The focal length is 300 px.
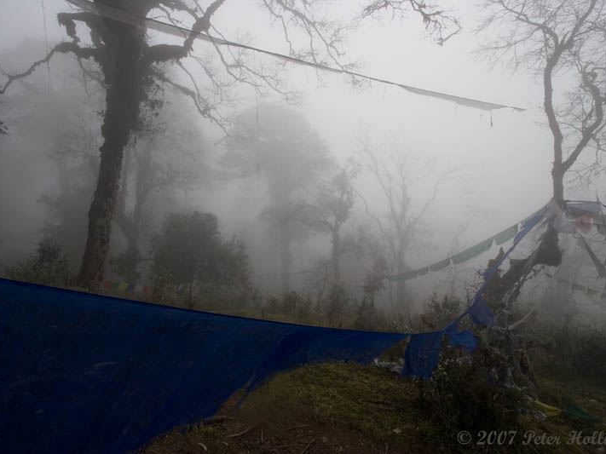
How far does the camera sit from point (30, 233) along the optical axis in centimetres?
1939

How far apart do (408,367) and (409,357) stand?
0.15 m

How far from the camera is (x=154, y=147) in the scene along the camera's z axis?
19.8 metres

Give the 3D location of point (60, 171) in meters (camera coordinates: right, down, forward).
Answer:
(-16.21, -3.70, 20.73)

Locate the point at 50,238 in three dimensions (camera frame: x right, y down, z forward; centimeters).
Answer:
(-1268, 57, 1557)

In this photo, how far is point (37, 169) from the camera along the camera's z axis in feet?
73.2

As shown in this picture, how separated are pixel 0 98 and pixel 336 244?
22070 millimetres

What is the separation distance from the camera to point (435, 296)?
10.2m

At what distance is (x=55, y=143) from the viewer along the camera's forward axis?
752 inches

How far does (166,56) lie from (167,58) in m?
0.05

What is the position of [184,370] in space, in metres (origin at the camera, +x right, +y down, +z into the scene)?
(-0.84, 1.02, 2.17)

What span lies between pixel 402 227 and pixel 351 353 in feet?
62.5

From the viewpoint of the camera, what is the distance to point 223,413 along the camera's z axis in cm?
361

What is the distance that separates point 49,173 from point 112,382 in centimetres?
2683

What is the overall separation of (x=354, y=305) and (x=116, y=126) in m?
10.6

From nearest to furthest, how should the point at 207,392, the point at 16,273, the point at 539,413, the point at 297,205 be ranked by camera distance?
the point at 207,392 → the point at 539,413 → the point at 16,273 → the point at 297,205

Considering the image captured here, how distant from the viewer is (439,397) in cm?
364

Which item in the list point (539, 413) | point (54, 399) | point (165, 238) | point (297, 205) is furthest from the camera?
point (297, 205)

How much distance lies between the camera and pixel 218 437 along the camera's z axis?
10.3 feet

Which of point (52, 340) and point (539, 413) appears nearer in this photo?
point (52, 340)

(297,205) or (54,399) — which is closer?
(54,399)

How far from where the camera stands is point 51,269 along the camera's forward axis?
934cm

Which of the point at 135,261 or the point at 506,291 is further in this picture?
the point at 135,261
